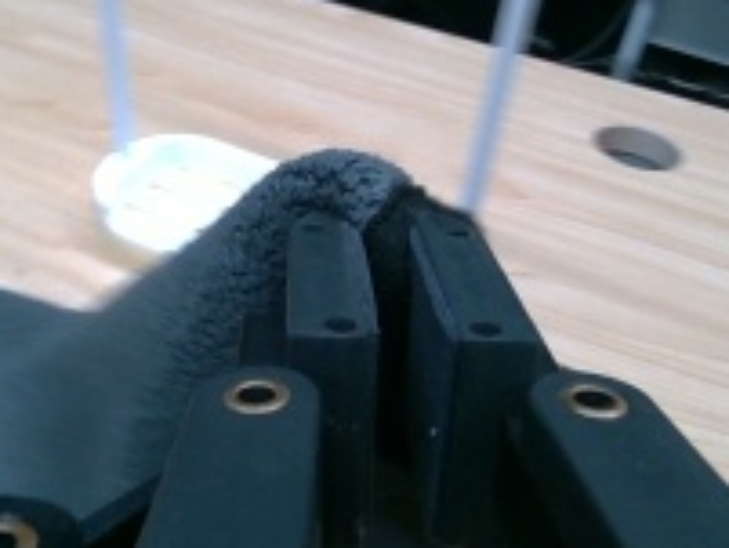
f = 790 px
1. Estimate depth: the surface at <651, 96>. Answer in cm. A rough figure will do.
52
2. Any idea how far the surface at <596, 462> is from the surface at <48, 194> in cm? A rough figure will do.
35
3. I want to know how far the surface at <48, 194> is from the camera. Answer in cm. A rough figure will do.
36
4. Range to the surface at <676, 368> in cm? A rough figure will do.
32
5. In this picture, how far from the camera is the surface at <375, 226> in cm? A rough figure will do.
11
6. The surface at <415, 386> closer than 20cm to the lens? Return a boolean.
True
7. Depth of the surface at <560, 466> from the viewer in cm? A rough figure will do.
7
